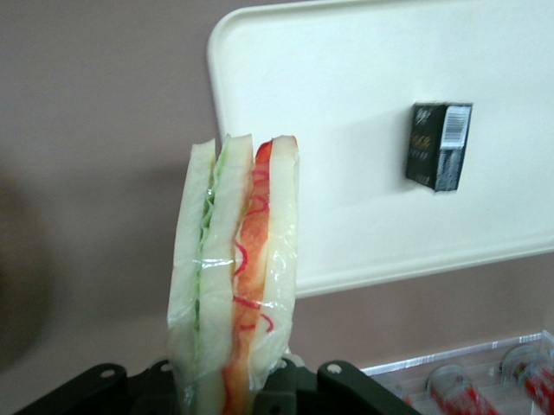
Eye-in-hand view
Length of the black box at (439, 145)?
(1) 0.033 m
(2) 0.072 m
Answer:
(2) 0.072 m
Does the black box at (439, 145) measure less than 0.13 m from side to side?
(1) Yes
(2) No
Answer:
(1) Yes
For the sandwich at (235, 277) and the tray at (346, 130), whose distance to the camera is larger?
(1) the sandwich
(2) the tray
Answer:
(2) the tray
